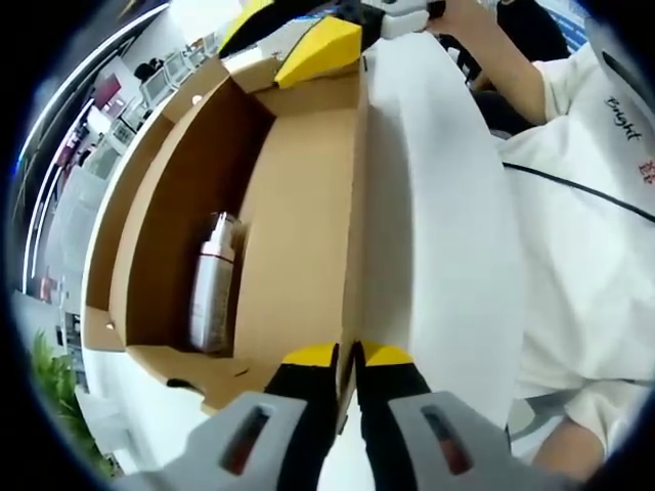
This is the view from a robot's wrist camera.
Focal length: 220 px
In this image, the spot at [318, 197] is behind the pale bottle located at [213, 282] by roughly 3.4 centimetres.
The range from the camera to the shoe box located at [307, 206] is 18.7 centimetres.
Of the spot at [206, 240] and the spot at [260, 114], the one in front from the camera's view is the spot at [206, 240].
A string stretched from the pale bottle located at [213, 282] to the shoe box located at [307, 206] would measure 10.5 centimetres.
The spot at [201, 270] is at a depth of 15.4 centimetres.
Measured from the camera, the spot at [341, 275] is 16.4 centimetres away.
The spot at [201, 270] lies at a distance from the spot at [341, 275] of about 11.9 centimetres.
